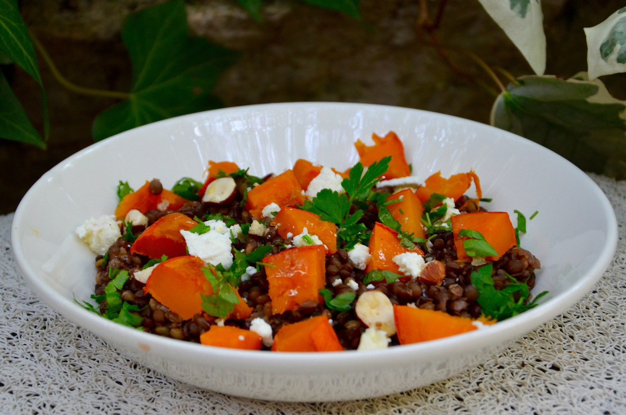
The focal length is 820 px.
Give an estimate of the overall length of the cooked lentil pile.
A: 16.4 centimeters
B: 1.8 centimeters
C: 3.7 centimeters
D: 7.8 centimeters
A

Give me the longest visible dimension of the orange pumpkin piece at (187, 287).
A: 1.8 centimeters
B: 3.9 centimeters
B

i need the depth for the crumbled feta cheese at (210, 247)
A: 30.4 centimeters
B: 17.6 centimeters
A

